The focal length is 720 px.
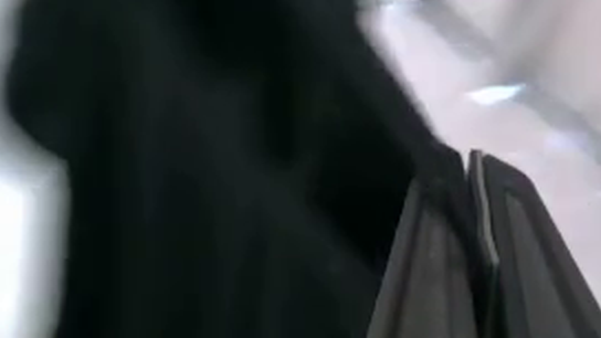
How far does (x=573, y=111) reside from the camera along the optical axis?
1.60 m

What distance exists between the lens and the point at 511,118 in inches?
62.44

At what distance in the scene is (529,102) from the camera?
1623mm

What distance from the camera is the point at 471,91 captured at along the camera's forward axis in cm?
163.5

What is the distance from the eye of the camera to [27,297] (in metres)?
1.19

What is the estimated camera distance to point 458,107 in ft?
5.24

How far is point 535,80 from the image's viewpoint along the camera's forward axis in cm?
165.7
